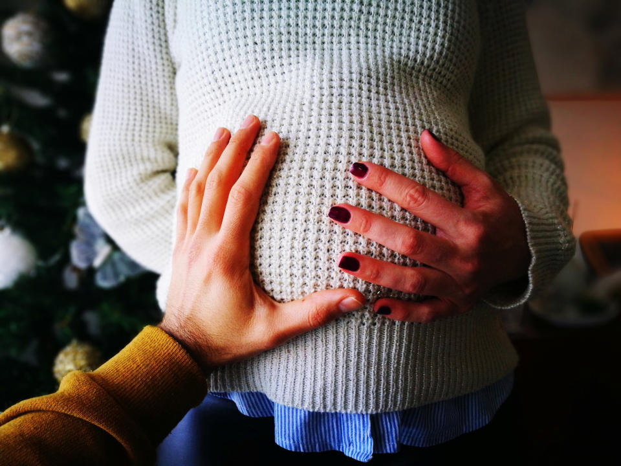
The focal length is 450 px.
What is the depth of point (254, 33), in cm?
36.7
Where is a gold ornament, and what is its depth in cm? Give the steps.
Location: (76, 359)
Edge pixels: (54, 367), (99, 351)
Apparent span = sqrt((99 - 54)^2 + (367 - 351)^2) = 48 px
Physical span ≈ 6.5 cm
Depth = focal length * physical span / apparent span = 450 * 6.5 / 48 = 60.9 cm
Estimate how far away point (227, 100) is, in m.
0.38
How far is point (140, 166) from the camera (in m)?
0.44
